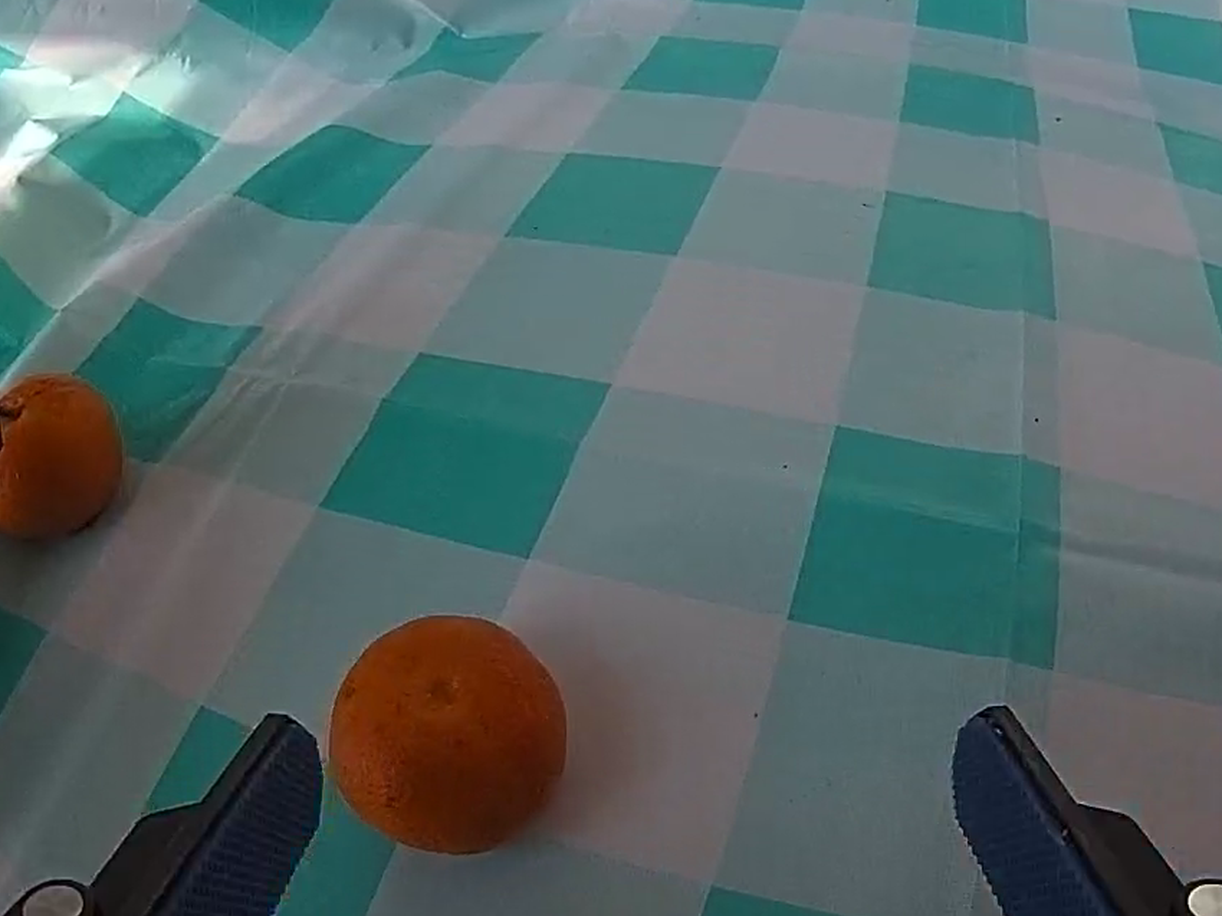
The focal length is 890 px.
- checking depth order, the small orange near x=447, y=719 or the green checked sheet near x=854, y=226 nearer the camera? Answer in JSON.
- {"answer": "small orange"}
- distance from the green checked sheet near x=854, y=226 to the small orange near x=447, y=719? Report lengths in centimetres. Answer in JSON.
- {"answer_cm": 20.0}
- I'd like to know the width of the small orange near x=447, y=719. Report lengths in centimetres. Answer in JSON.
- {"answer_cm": 3.8}
